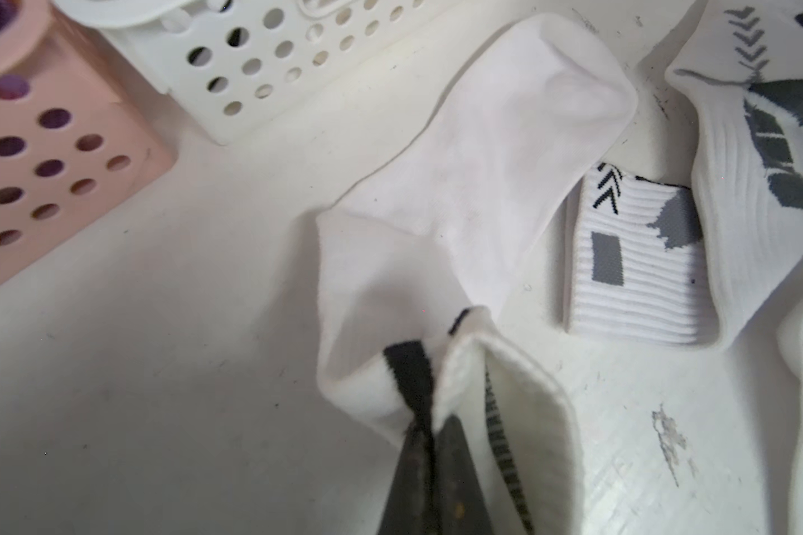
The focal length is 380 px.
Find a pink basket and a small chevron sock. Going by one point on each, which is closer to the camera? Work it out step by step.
Pink basket: at (14, 170), depth ~ 12.3 cm
Small chevron sock: at (639, 296), depth ~ 15.9 cm
Depths: 12.3 < 15.9
Closer to the camera: pink basket
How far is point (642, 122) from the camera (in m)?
0.20
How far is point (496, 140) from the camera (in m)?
0.18
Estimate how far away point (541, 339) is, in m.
0.16
